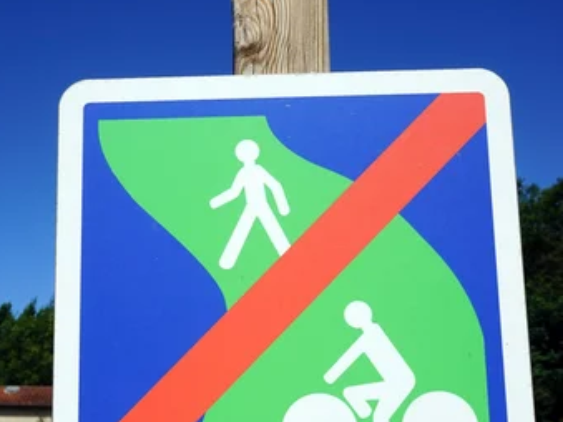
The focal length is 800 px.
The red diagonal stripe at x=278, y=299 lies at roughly 88.8 centimeters from the camera.
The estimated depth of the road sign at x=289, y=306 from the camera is 88.6 centimeters.
